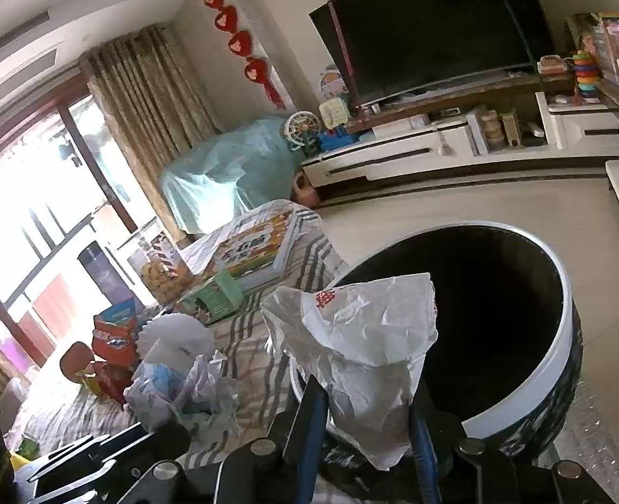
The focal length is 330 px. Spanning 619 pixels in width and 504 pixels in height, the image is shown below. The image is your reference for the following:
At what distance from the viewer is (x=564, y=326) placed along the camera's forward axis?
0.420 ft

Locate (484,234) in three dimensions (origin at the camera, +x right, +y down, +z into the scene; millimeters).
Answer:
(143, -18, 245)

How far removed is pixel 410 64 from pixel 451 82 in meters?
0.24

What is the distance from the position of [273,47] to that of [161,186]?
1.34 metres

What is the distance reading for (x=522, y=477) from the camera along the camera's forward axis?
0.05m

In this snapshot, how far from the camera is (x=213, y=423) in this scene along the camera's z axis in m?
0.17

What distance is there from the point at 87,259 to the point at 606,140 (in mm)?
1822

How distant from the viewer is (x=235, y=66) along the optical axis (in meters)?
2.37

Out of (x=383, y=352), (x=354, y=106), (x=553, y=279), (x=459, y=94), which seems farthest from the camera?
(x=354, y=106)

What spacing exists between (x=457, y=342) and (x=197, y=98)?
3105 millimetres

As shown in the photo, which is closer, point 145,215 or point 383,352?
point 383,352

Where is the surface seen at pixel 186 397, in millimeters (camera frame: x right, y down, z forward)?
(-75, 80, 170)

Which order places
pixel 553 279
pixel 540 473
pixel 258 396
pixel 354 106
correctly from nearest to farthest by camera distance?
1. pixel 540 473
2. pixel 553 279
3. pixel 258 396
4. pixel 354 106

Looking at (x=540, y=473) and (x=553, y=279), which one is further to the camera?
(x=553, y=279)

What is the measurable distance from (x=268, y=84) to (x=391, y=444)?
8.282ft

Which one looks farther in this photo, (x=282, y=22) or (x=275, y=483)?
(x=282, y=22)

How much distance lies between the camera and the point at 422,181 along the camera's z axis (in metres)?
1.70

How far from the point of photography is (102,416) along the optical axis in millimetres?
372

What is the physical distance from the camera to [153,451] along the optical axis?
13.2 cm

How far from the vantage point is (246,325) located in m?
0.35

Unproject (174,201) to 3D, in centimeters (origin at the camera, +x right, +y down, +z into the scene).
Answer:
(-105.2, -41.3, 239.5)

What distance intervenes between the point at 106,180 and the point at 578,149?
121.48 inches

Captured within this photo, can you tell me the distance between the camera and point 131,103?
88.97 inches
